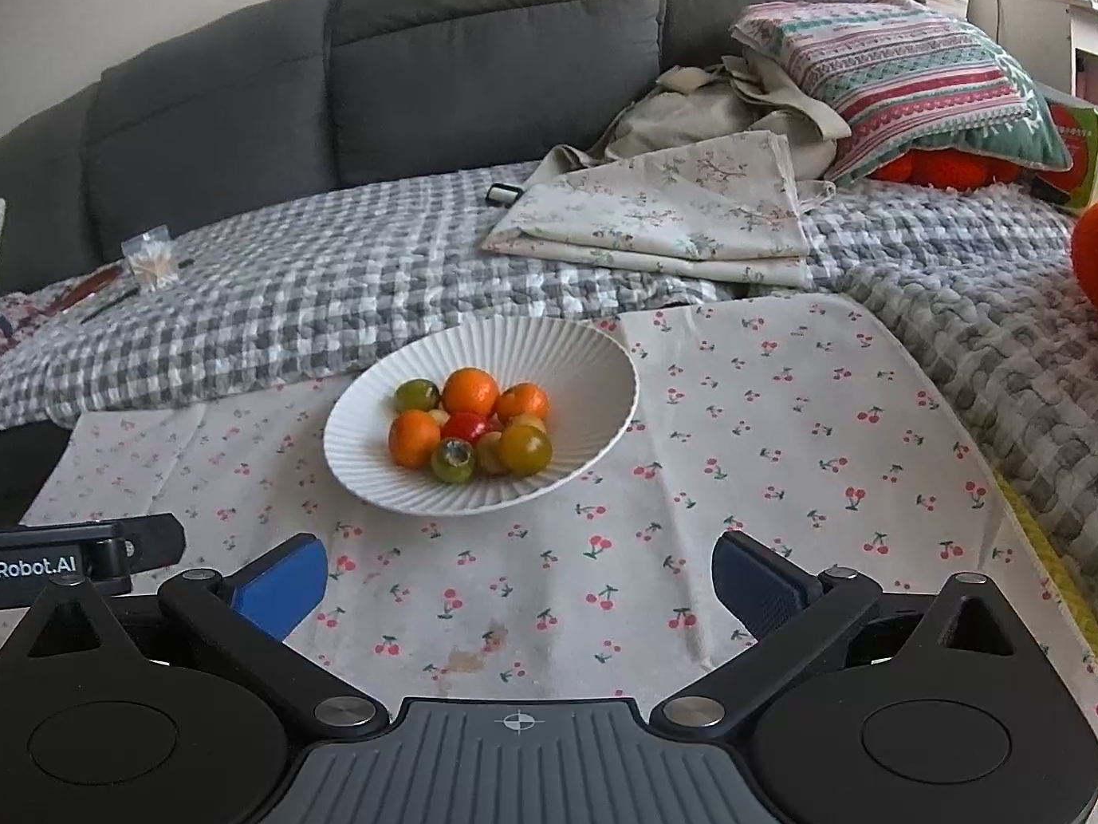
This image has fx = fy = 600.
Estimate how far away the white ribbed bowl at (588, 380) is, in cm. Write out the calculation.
Actual size ~ 21.0 cm
Edge pixels: (326, 461), (635, 370)
Size in the image = sqrt((635 - 326)**2 + (461 - 370)**2) = 322 px
Distance from the camera = focal length * actual size / size in the image = 600 * 21.0 / 322 = 39.1 cm
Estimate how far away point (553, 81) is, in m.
0.851
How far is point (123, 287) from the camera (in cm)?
81.9
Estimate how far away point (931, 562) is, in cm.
25.2
